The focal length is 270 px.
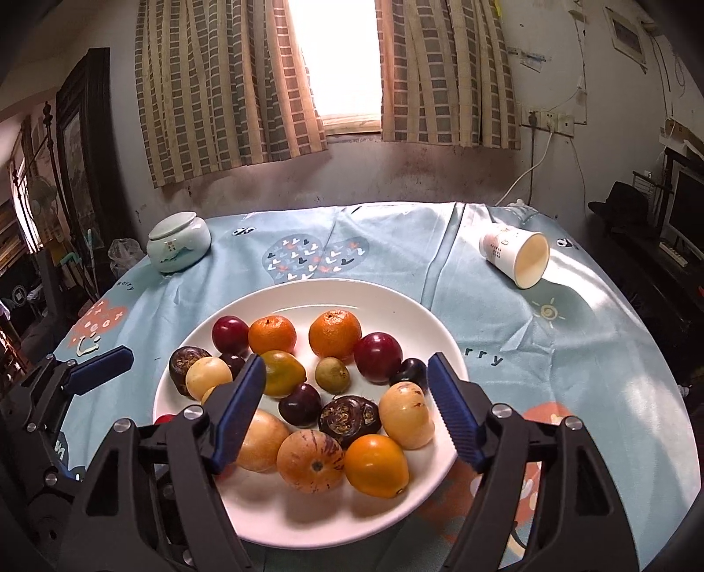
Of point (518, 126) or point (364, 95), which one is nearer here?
point (518, 126)

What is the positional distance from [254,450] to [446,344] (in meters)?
0.163

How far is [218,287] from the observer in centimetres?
36.3

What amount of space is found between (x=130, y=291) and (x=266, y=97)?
76.8 cm

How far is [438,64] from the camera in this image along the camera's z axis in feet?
1.810

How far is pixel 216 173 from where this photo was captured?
1019mm

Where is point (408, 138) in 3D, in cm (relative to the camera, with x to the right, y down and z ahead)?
(19.5, -47.9, 76.5)

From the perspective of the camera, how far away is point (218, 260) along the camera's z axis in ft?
1.401

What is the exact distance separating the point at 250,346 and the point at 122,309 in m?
0.332

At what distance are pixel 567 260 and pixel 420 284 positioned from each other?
239mm

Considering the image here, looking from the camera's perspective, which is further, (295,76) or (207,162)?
(207,162)

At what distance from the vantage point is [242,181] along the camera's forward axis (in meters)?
1.029

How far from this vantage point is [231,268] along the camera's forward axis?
1.336 ft

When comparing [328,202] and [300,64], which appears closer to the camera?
[300,64]

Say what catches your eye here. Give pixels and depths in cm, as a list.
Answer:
- dark wrinkled brown fruit (349,417): 16.6 cm
- white paper cup (515,253): 26.5 cm
- small olive-green round fruit (332,374): 19.8 cm

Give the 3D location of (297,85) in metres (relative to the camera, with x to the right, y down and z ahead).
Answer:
(-0.175, -0.692, 0.728)

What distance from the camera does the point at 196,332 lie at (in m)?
0.244

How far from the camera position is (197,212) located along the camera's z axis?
3.753 ft
